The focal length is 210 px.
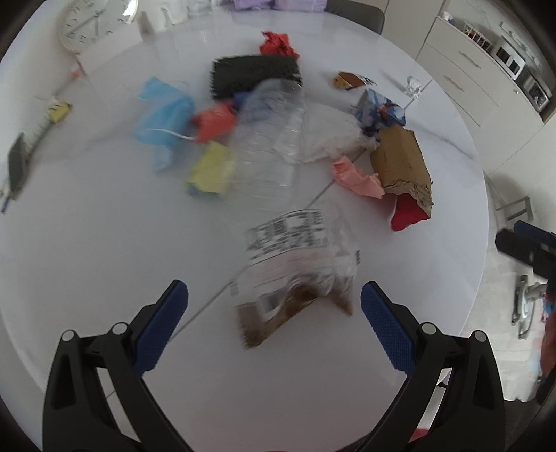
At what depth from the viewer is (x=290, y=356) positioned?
0.153m

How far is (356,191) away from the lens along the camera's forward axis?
0.198m

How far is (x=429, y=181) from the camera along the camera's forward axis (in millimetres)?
156

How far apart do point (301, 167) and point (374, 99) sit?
0.110 m

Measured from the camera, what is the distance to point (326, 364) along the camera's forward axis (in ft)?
0.496

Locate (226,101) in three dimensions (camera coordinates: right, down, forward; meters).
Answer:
(-0.061, -0.160, 0.234)

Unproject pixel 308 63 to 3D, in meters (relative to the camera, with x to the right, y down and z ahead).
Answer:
(0.059, -0.278, 0.284)

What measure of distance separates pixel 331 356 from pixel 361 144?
212 millimetres

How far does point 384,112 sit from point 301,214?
0.146 metres

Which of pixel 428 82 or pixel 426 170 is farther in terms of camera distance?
pixel 428 82

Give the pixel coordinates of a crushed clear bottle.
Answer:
(268, 139)

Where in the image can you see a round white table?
(87, 243)

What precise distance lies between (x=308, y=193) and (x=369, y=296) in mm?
122

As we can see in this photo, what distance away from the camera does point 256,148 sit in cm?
18.7

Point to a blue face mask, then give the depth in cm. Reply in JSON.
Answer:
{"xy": [163, 118], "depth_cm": 18.0}

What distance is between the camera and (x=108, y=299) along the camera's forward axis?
15.4 cm

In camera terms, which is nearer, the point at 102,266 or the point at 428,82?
the point at 102,266

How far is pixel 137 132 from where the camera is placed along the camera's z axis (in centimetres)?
16.5

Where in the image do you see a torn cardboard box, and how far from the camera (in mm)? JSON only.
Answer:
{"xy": [400, 163], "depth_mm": 160}

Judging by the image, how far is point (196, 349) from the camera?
0.149 meters

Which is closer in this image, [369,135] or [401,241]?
[401,241]
